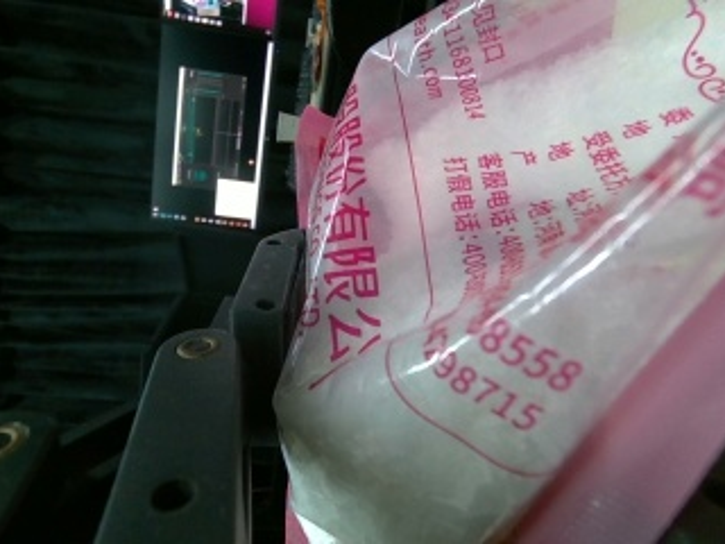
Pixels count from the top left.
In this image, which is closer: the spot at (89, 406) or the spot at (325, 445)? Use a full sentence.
Weighing the spot at (89, 406) against the spot at (325, 445) for camera distance, the nearer is the spot at (325, 445).
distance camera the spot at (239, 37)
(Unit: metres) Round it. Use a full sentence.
The range from the camera to the spot at (239, 37) is 1.7 m.
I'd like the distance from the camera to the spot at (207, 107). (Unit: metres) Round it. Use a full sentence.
By my estimate, the spot at (207, 107) is 1.7 m from the camera.
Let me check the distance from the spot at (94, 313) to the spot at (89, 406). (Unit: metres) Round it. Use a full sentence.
A string stretched from the spot at (94, 313) to the spot at (89, 406) would measure 0.5 m.
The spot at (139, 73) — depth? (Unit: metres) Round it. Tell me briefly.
The spot at (139, 73) sits 2.0 m from the camera.
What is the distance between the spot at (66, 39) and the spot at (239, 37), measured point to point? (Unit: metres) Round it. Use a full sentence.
The straight-line distance between the spot at (66, 39) and the spot at (239, 37) is 0.8 m.
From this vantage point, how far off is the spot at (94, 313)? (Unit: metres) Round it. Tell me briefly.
The spot at (94, 313) is at a depth of 2.2 m.
